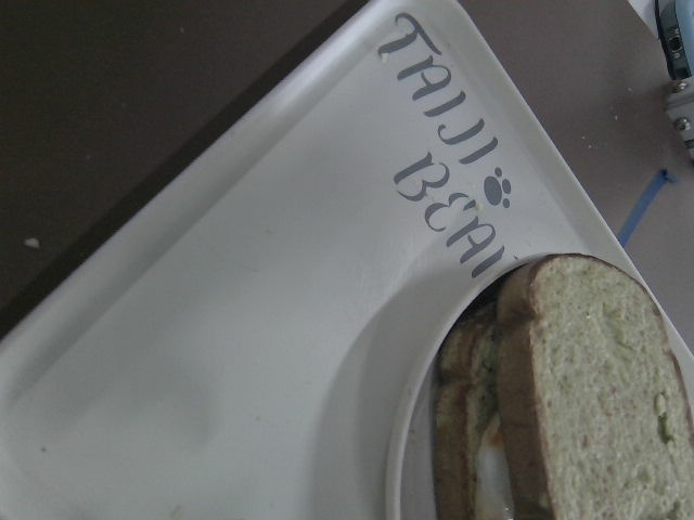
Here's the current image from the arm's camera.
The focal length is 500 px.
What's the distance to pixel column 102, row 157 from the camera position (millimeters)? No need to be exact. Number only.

171

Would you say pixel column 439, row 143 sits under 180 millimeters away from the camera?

no

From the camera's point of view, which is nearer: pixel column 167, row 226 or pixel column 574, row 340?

pixel column 167, row 226

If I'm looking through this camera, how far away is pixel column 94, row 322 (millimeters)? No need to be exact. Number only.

165

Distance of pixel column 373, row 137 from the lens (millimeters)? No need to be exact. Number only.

224

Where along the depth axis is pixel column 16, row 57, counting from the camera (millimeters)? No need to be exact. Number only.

161

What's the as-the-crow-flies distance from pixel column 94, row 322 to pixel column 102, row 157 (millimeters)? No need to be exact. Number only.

56

